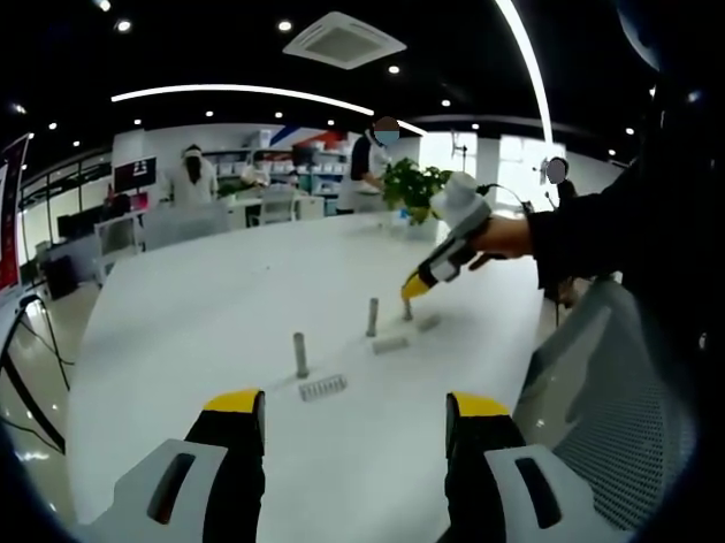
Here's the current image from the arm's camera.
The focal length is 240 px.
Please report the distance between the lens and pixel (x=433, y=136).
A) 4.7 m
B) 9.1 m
A
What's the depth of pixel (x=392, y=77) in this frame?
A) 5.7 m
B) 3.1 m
B
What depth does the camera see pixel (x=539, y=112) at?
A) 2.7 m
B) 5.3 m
A
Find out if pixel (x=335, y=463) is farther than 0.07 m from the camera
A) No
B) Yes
B
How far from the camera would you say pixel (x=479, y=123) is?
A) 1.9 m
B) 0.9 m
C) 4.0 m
C
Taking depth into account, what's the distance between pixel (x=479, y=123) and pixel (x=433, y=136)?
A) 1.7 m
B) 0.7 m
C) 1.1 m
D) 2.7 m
C
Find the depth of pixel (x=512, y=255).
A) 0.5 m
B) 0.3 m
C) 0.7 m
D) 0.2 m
B
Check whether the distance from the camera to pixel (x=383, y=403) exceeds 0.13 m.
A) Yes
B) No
A
